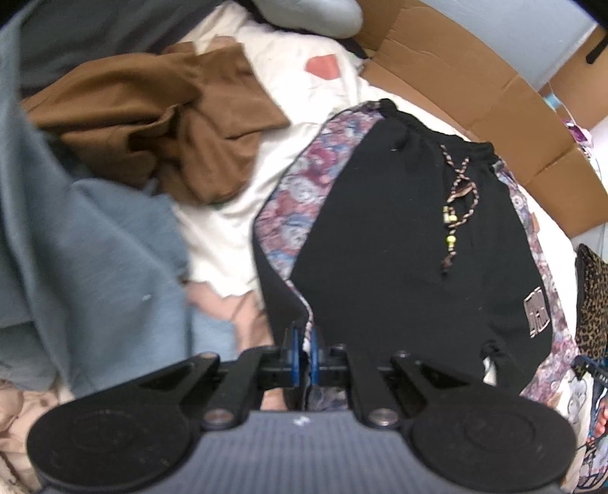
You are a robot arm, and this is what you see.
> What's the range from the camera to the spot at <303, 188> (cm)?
32.0 cm.
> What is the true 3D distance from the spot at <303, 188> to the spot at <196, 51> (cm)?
27.9 cm.
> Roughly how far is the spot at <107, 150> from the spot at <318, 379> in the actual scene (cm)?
23.8 cm.
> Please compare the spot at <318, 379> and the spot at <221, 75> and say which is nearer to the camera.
The spot at <318, 379>.
